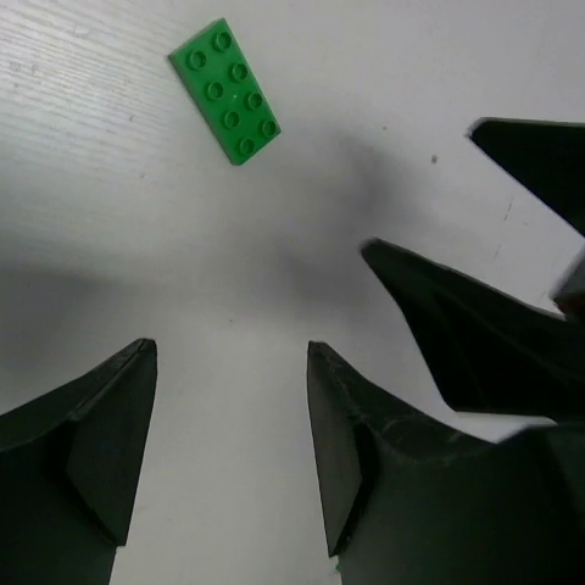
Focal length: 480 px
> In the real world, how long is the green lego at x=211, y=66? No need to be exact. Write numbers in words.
sixty-two millimetres
